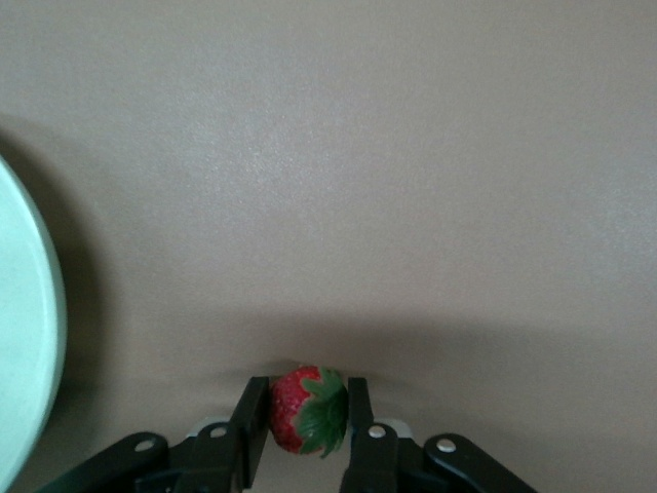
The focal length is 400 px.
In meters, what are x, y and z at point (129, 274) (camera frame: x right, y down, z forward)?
(-0.083, 0.010, 0.163)

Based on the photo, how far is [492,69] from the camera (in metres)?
0.162

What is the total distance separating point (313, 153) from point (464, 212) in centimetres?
6.6

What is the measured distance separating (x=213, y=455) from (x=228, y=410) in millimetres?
63

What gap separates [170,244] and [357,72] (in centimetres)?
10.4

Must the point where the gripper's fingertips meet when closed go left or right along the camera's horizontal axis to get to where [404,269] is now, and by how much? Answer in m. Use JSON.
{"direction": "right", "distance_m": 0.040}

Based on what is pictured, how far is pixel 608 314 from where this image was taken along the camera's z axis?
163mm

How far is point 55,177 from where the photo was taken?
16.3cm

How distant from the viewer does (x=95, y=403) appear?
0.533ft

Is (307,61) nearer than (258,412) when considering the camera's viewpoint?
No

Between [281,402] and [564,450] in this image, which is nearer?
[281,402]

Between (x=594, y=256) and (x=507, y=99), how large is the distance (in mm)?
74

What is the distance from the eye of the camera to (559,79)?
16.2cm

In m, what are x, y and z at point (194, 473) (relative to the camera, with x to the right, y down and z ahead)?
(-0.032, 0.051, 0.091)

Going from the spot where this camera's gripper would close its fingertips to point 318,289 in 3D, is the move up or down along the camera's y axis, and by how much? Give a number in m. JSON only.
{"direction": "up", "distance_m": 0.047}

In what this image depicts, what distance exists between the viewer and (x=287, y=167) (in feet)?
0.536

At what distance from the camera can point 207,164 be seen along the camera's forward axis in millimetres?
163

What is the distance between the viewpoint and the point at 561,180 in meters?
0.162

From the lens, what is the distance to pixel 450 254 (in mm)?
163

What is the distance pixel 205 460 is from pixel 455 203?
12.7 cm

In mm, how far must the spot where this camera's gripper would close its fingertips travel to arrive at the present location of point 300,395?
25

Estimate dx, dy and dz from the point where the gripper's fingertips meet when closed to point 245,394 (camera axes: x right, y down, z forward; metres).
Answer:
(-0.021, -0.010, -0.019)

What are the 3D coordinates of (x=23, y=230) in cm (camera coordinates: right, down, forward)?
(-12.2, -0.8, 15.6)

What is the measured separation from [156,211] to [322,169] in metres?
0.071

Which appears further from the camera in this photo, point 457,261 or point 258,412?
point 457,261
